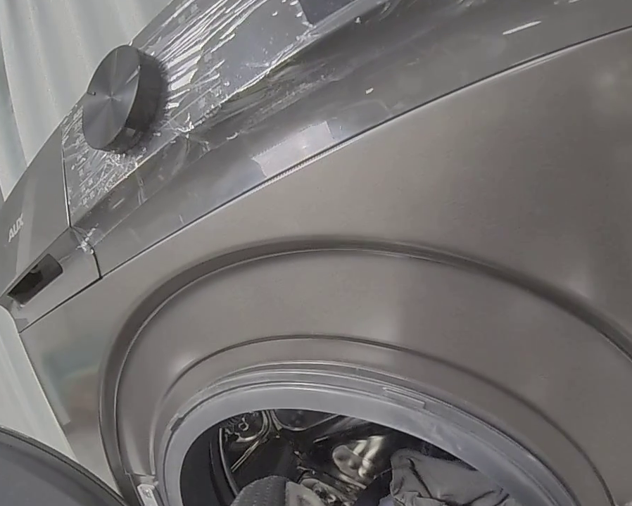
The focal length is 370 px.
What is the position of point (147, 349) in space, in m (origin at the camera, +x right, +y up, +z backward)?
(-0.118, -0.067, -0.233)

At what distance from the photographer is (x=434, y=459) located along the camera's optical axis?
1.171 feet

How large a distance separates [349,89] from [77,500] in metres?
0.364

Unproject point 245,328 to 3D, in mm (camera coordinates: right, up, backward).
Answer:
(-39, -42, -197)

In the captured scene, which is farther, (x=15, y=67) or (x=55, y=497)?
(x=15, y=67)

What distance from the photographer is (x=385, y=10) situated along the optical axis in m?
0.124

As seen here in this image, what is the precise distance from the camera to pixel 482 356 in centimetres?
14.9

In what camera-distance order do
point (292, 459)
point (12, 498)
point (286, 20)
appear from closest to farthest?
point (286, 20)
point (12, 498)
point (292, 459)

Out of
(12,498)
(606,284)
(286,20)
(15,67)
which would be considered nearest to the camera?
(606,284)

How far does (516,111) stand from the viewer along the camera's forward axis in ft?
0.396

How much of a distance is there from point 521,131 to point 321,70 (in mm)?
79

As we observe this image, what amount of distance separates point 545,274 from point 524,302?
0.047 feet

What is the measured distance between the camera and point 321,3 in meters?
0.132

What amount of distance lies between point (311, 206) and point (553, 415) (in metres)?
0.143

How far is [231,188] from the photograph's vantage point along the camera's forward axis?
16.9 cm

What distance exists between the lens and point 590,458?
134mm

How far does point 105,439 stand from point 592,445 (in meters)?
0.368

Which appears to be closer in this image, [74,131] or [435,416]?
[435,416]

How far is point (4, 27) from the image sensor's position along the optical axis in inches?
39.02

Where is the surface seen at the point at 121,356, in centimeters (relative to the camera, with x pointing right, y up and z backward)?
(-14.5, -7.6, -24.2)

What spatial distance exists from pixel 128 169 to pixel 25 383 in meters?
1.394

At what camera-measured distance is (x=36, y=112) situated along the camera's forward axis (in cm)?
96.8

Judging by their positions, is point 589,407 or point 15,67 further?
point 15,67
